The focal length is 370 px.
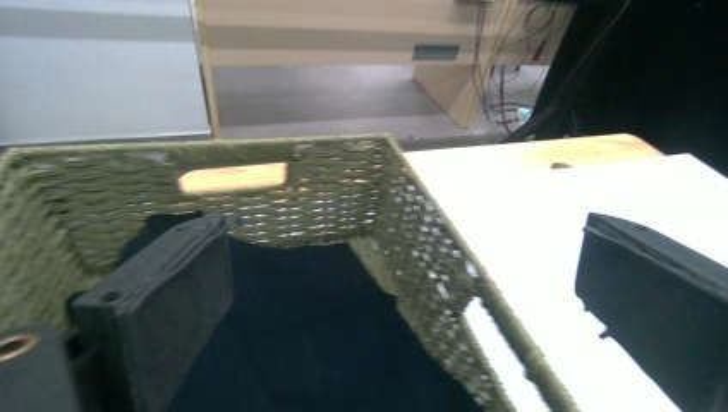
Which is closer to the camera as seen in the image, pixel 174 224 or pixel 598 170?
pixel 174 224

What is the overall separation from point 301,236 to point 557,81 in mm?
1497

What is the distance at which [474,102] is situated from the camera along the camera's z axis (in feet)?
5.880

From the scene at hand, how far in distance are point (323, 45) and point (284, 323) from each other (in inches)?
50.21

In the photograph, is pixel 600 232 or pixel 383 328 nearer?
pixel 600 232

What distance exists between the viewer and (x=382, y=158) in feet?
1.054

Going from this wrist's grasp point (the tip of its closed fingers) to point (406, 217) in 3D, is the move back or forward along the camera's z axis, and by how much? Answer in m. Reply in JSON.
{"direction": "forward", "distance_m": 0.187}

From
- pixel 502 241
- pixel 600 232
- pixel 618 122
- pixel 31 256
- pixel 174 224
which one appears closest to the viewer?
pixel 600 232

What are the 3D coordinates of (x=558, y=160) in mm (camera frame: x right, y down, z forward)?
(310, -73, 593)

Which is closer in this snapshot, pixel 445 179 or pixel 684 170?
pixel 445 179

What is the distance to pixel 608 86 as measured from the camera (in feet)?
4.800

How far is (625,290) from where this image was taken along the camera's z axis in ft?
0.256

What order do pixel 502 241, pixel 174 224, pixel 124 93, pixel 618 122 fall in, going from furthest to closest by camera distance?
1. pixel 618 122
2. pixel 124 93
3. pixel 502 241
4. pixel 174 224

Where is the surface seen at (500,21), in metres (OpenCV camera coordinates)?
(0.563, -0.767, 1.537)

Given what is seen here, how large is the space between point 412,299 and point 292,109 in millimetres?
1603

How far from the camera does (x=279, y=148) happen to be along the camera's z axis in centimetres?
28.9

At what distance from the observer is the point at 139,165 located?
0.262 m

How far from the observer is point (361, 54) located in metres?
1.439

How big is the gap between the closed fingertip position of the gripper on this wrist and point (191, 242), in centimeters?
5.8

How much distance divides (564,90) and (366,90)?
3.193 feet

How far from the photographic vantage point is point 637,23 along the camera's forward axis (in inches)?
50.97

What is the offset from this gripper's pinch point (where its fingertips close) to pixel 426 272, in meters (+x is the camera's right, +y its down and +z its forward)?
(0.037, 0.042, 0.169)

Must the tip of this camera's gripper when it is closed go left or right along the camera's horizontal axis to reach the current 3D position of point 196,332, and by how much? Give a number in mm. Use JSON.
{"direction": "left", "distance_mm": 45}

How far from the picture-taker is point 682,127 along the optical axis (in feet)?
4.244

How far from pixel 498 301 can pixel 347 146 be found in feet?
0.550

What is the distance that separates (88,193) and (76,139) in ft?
4.212

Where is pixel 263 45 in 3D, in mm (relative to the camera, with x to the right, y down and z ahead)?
(-353, -561, 1296)
